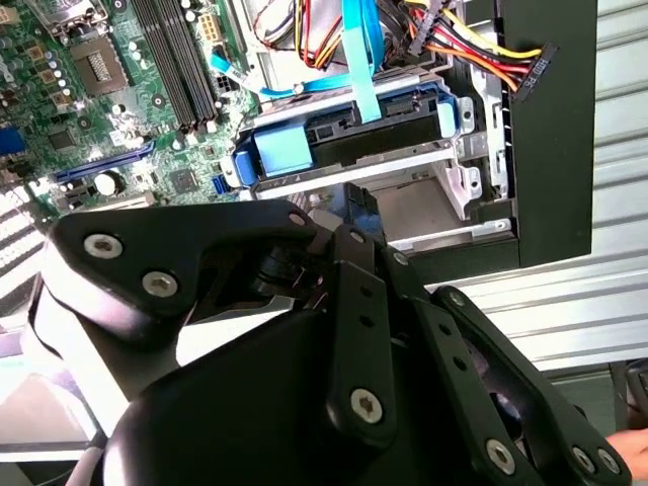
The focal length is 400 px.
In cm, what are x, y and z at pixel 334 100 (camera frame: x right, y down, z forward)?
(0.6, -7.2, 20.6)

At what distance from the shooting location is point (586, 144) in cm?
18.0

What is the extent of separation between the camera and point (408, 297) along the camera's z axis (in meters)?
0.112

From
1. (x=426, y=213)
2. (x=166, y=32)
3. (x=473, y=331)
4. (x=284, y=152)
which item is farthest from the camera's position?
(x=166, y=32)

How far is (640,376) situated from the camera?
0.544 m

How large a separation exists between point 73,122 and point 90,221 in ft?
1.142

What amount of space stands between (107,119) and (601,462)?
1.305ft

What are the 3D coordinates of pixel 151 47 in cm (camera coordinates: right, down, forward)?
(-13.7, -15.5, 31.7)

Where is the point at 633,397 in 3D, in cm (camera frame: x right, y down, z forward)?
(45.4, 22.8, 57.9)

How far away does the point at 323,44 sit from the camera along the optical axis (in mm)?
265

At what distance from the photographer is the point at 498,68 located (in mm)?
164

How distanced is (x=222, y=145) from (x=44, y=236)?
21.0 cm

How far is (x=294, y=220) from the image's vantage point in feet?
0.378

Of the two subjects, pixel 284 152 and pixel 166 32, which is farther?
pixel 166 32

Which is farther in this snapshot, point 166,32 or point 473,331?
point 166,32

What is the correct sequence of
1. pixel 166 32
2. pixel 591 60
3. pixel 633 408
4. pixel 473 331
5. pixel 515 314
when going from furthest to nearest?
pixel 633 408
pixel 515 314
pixel 166 32
pixel 591 60
pixel 473 331

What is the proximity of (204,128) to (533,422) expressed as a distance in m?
0.325

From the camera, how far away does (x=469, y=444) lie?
68 millimetres

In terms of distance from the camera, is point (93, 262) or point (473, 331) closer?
point (93, 262)

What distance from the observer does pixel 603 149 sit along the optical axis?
0.348 m

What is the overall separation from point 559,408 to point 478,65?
0.137 m

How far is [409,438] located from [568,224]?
0.559ft

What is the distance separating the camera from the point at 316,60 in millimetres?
283
